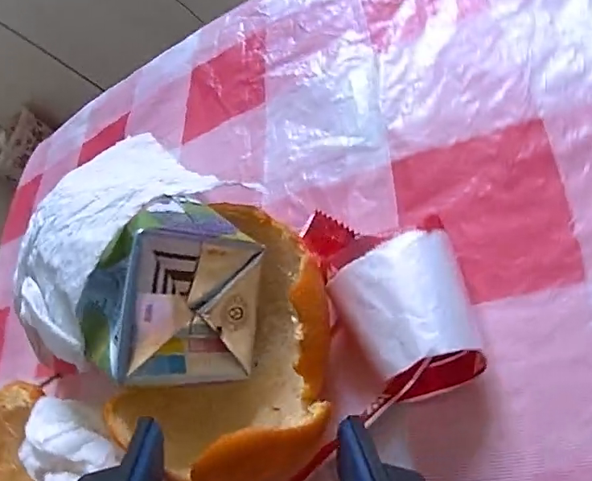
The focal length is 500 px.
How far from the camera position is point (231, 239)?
0.464 ft

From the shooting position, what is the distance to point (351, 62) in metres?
0.203

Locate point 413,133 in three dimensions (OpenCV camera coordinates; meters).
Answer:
(0.042, -0.039, 0.170)

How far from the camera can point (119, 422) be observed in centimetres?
13.0

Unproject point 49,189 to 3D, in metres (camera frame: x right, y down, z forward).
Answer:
(-0.181, -0.043, 0.336)

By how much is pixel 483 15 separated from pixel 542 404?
14.5cm

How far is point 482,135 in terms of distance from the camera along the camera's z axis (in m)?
0.154

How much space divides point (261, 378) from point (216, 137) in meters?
0.137

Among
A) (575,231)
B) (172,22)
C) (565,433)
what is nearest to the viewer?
(565,433)

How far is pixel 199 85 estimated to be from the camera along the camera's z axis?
0.265 m

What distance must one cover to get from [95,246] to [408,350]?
0.098 m

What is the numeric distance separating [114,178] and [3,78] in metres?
1.295

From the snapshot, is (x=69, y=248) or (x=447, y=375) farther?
(x=69, y=248)

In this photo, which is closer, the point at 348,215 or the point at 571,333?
the point at 571,333

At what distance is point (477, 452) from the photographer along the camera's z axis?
11.4cm

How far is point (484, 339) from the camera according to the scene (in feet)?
0.415

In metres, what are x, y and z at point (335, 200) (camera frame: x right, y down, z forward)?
(0.014, -0.014, 0.177)

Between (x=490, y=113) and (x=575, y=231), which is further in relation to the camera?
(x=490, y=113)

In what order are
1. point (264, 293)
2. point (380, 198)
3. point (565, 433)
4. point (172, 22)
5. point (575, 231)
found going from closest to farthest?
point (565, 433)
point (575, 231)
point (264, 293)
point (380, 198)
point (172, 22)

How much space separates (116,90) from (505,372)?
319 millimetres

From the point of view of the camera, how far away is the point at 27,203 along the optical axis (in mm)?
352

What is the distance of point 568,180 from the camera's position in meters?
0.130

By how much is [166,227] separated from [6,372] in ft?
0.732
